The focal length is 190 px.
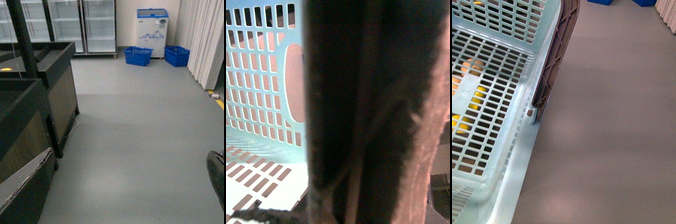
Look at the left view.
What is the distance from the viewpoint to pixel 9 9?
93.6 centimetres

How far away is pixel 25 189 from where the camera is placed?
7.2 centimetres

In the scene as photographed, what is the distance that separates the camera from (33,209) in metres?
0.08

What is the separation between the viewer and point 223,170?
83mm

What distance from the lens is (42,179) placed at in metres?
0.09

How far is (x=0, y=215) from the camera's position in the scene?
60 millimetres
